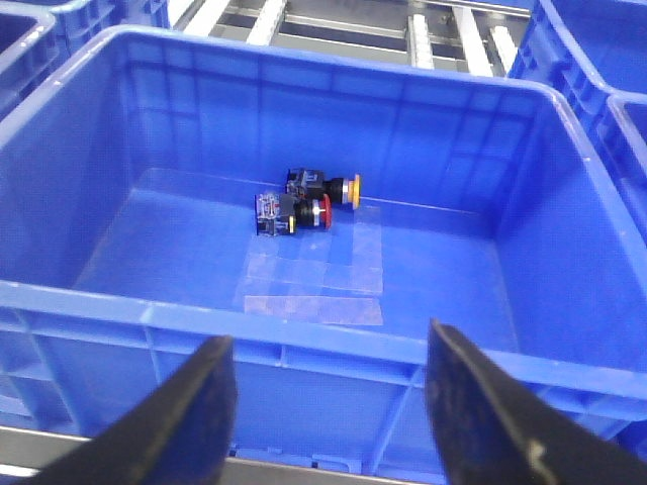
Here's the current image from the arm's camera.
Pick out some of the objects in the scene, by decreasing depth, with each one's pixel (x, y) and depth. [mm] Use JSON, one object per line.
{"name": "blue plastic bin", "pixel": [588, 51], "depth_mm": 752}
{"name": "blue plastic bin", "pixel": [129, 178], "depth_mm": 535}
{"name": "blue plastic bin", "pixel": [28, 52], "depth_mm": 429}
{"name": "blue plastic bin", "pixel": [620, 138], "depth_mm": 427}

